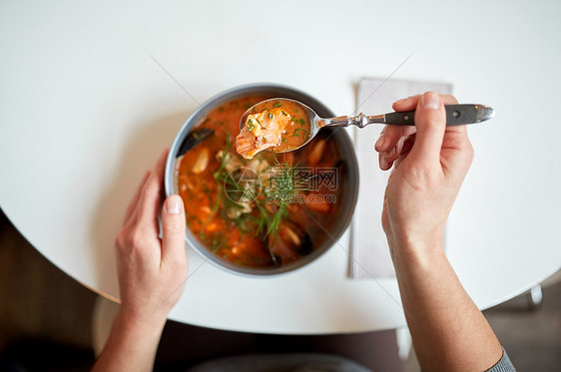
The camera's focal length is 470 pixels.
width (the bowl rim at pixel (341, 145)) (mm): 169
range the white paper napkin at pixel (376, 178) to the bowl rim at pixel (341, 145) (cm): 10
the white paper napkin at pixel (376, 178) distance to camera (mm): 488
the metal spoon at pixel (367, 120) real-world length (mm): 198
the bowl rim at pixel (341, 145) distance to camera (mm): 408
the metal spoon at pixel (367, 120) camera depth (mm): 369
